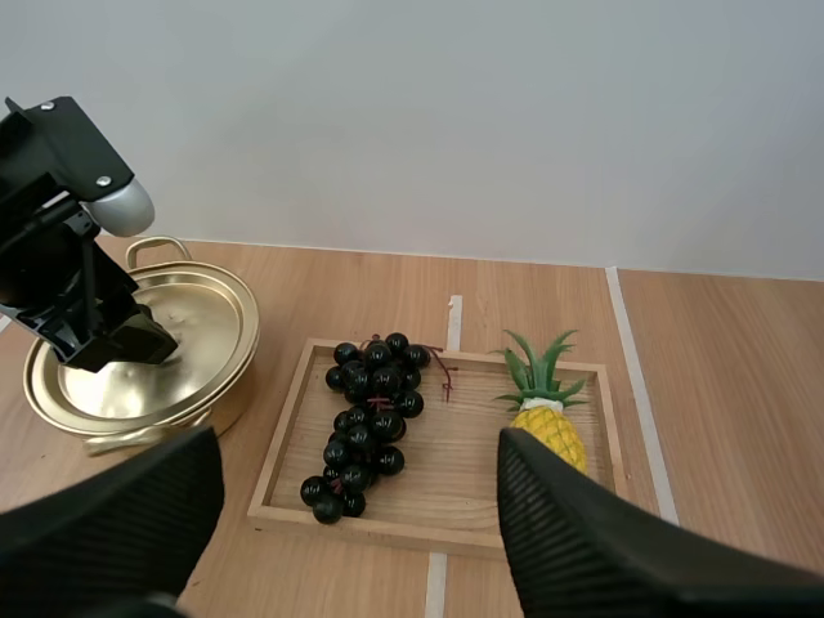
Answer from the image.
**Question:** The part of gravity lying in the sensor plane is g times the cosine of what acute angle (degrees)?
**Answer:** 47

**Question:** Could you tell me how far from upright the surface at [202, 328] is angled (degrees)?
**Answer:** 81

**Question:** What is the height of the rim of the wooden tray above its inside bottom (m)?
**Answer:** 0.016

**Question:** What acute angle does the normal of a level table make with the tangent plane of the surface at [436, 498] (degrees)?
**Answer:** 90

